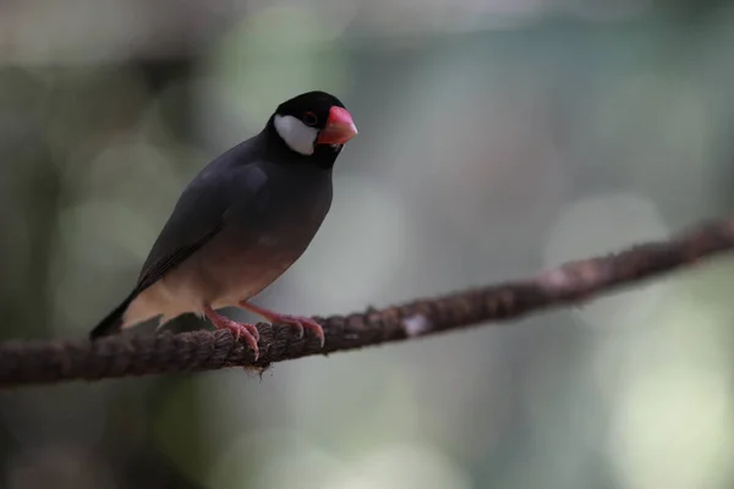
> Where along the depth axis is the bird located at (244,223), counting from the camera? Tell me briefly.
In this image, the depth of the bird located at (244,223) is roughly 0.464m.
